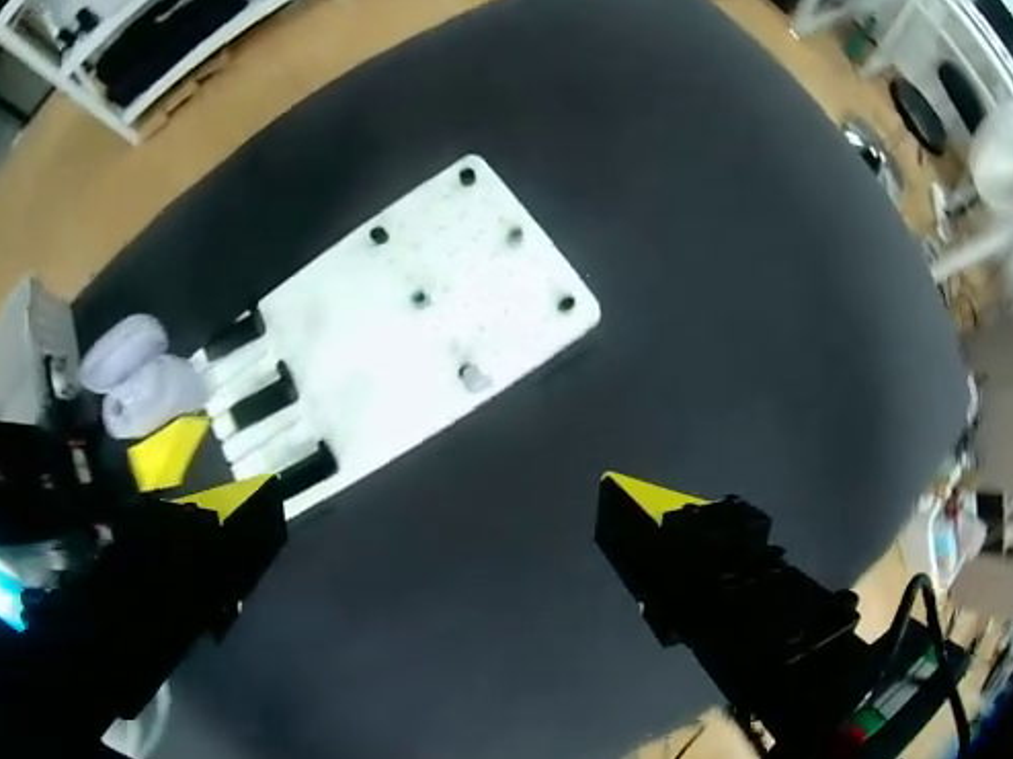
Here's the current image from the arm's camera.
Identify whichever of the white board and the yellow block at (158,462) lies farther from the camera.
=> white board
